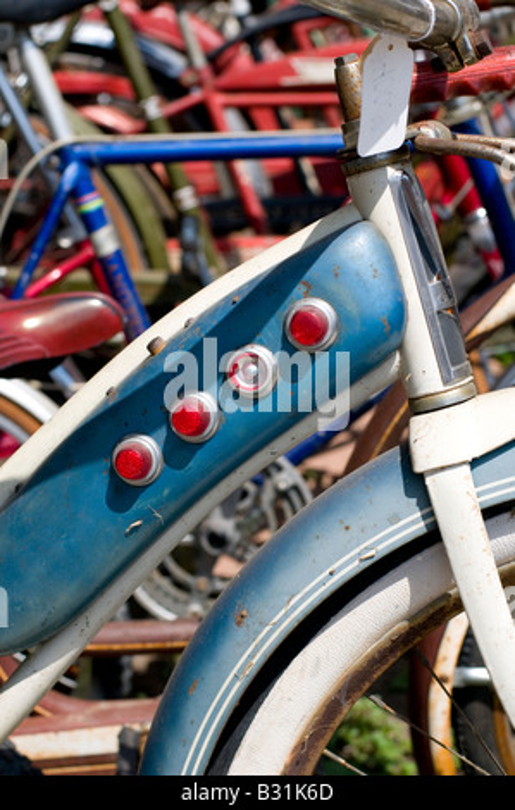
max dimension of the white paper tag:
8.1 cm
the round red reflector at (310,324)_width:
3.7 cm
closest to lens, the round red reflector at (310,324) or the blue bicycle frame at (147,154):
the round red reflector
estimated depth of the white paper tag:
107.3 cm
